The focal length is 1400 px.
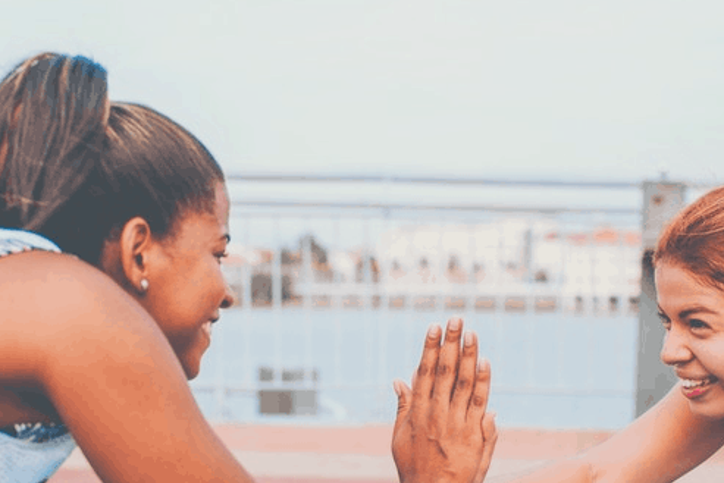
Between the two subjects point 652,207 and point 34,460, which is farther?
point 652,207

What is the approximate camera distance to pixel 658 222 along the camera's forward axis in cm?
883

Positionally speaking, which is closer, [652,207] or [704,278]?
[704,278]

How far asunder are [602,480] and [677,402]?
9.2 inches

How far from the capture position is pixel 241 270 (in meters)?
9.25

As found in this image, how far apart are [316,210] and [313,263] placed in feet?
1.15

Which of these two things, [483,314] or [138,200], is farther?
[483,314]

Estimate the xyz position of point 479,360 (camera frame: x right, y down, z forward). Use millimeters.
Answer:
(198, 201, 2347)

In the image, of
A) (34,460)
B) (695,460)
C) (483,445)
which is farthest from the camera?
(695,460)

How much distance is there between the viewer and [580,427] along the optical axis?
9186mm

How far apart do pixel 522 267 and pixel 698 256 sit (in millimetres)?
6585

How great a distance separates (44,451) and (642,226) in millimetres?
7447

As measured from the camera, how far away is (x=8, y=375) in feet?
5.87

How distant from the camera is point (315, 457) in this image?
9.02 m

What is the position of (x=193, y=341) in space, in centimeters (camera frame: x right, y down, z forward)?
(-25, 15, 209)

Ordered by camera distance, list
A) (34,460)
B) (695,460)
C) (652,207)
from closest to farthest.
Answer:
1. (34,460)
2. (695,460)
3. (652,207)

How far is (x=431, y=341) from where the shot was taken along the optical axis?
7.68ft

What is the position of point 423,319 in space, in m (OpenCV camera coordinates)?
(0.41, 0.52, 9.23)

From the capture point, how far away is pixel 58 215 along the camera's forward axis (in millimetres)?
1967

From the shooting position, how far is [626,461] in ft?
9.93

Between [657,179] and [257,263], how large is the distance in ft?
8.69

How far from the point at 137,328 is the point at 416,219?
7.47 m

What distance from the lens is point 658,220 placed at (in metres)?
8.82
